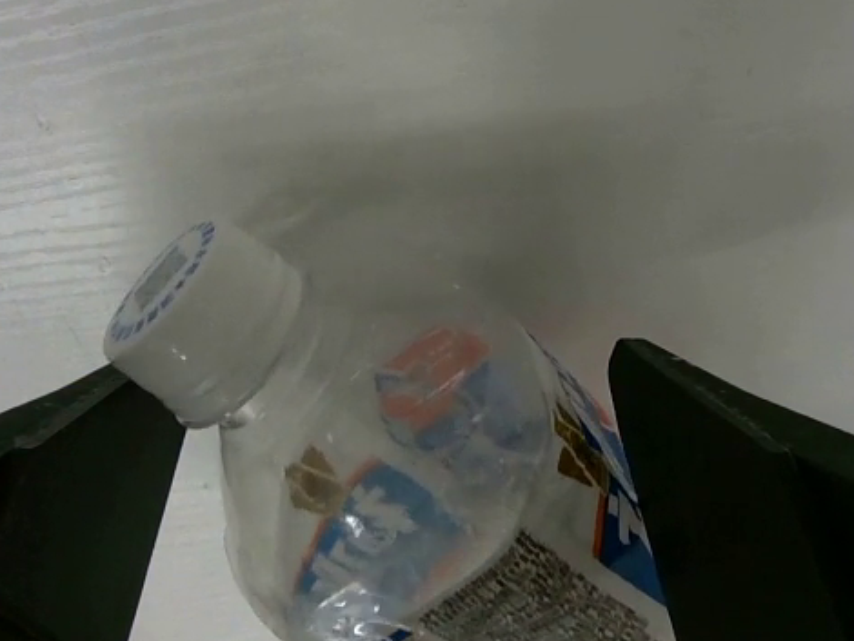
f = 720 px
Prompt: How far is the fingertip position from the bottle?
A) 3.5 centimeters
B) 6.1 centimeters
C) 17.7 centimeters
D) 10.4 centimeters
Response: A)

